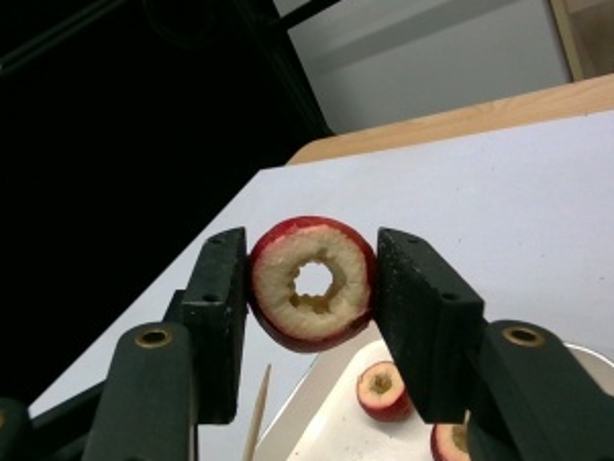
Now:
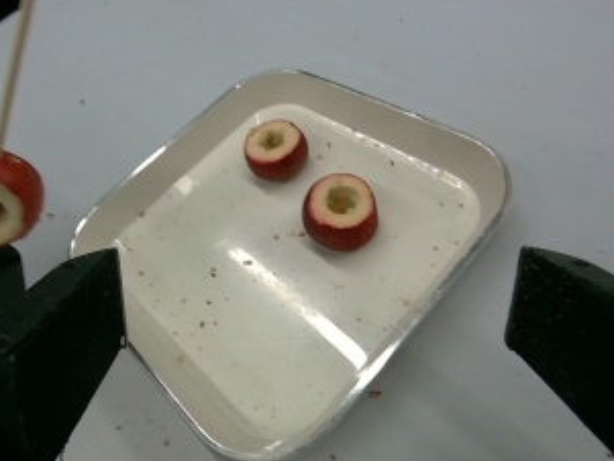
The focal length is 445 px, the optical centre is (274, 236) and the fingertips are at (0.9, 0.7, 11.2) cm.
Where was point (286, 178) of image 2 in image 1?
[403, 418]
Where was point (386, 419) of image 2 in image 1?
out of view
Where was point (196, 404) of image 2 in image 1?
out of view
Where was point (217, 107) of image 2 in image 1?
[324, 355]
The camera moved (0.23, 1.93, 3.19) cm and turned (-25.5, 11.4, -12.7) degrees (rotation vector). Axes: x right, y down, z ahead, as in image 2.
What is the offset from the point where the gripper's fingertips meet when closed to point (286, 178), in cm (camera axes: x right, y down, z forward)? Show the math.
In image 1: (403, 418)
Lens distortion: small
With the camera's turn undone = (403, 418) rotated by (25.5, -11.4, 12.7) degrees = (287, 221)
Parallax in y = 221 - 178 = 43 px
Pixels from centre = 221 - 236 = -15 px
Depth = (focal length * move down - pixels from centre * move ahead) / parallax = (445 * 1.93 - (-15) * 3.19) / 43 = (858.85 - (-47.85)) / 43 = 906.7 / 43 = 21.1 cm
Right of the camera = (x - centre x) * depth / focal length = (286 - 274) * 21.1 / 445 = 0.6 cm
Down from the camera = (y - centre y) * depth / focal length = (178 - 236) * 21.1 / 445 = -2.8 cm
Offset = (right, down, depth) - fingertips = (0.6, -2.8, 21.1) - (0.9, 0.7, 11.2) = (-0.3, -3.5, 9.9) cm
Is that point where the fingertips would close? no
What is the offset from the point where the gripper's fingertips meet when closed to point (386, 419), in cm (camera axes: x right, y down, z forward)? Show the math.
In image 1: out of view, so can't triangulate
Depth ~ 14.6 cm
Right of the camera = (x - centre x) * depth / focal length = (386 - 274) * 14.6 / 445 = 3.7 cm
Down from the camera = (y - centre y) * depth / focal length = (419 - 236) * 14.6 / 445 = 6.0 cm
Offset = (right, down, depth) - fingertips = (3.7, 6.0, 14.6) - (0.9, 0.7, 11.2) = (2.8, 5.3, 3.4) cm
Is that point where the fingertips would close? no
